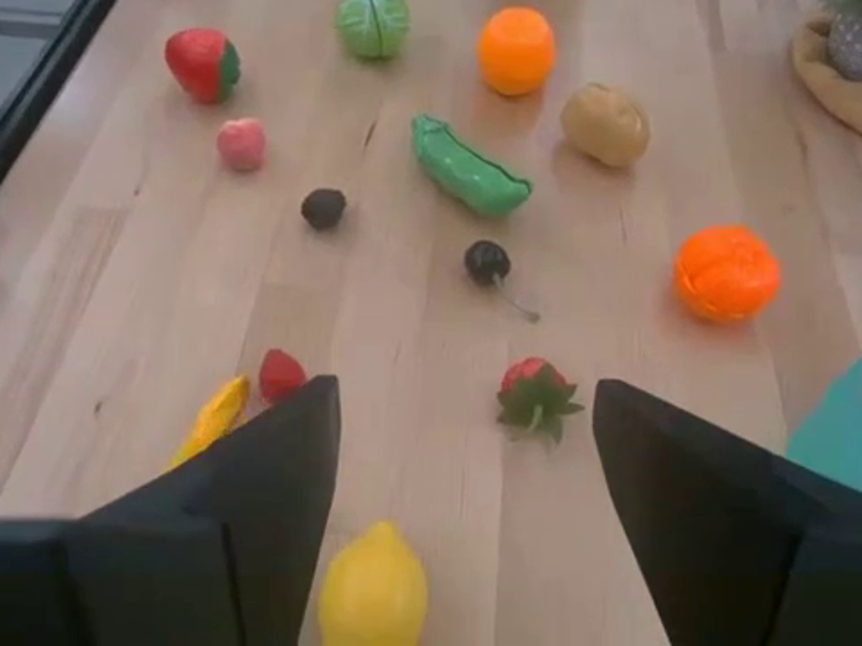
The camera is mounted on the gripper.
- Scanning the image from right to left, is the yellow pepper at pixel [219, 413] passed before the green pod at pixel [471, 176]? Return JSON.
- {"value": "no"}
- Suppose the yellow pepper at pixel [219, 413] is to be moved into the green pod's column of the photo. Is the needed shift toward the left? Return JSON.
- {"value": "no"}
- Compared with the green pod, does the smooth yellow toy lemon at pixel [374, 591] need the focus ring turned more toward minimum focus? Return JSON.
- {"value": "yes"}
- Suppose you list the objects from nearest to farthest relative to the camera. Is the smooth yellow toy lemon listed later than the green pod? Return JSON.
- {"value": "no"}
